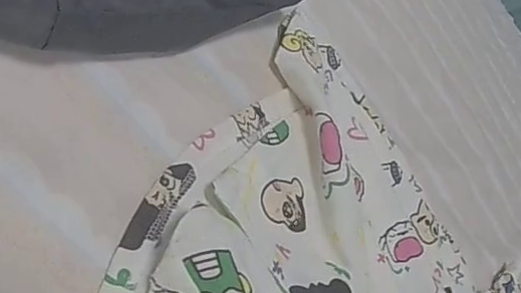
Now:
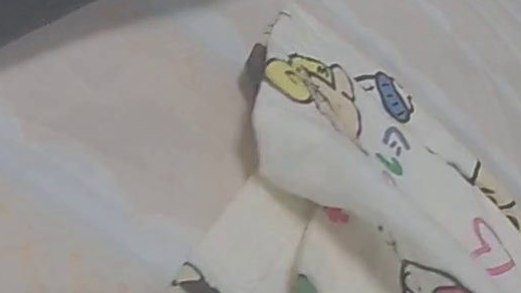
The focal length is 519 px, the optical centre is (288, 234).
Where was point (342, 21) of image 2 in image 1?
[320, 34]
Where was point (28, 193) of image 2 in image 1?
[219, 83]
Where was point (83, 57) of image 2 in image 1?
[231, 39]
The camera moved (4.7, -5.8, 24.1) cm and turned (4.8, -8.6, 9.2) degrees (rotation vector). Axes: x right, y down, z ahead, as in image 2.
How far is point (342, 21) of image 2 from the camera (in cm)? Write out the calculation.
In image 1: (320, 34)
Lens distortion: too large to triangulate
Estimated depth ~ 21.1 cm
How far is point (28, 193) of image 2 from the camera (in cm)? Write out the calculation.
In image 1: (219, 83)
Lens distortion: too large to triangulate
Estimated depth ~ 10.2 cm
